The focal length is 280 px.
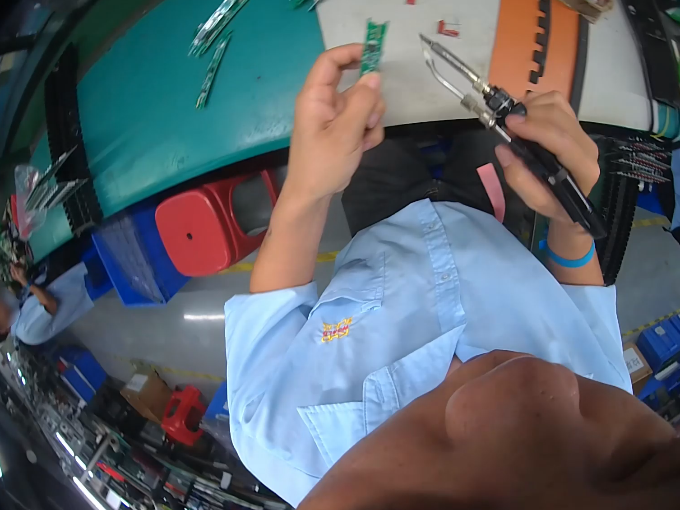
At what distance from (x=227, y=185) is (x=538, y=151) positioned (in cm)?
79.6

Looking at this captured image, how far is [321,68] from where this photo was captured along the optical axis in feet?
0.585

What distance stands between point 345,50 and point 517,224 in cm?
49.0

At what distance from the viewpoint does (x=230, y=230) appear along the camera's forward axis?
75.0 cm

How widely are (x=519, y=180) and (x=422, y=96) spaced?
0.138 metres

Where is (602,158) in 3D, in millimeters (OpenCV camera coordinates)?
(630, -240, 413)

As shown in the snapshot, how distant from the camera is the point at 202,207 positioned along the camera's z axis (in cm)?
69.4

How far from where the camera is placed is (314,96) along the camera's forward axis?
0.613 ft

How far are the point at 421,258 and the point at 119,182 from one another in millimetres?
512

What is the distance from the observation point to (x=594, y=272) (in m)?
0.267

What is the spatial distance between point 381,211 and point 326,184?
0.312 metres

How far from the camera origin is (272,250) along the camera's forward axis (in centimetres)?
30.0

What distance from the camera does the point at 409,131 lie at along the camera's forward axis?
0.539 meters

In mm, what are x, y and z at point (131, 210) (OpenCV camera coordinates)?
(-804, -170, 834)

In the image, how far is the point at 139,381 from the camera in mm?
1828

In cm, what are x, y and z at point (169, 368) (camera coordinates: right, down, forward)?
(-146.5, 94.9, 188.2)

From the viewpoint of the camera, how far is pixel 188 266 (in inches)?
31.58

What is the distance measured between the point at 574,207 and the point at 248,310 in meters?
0.365
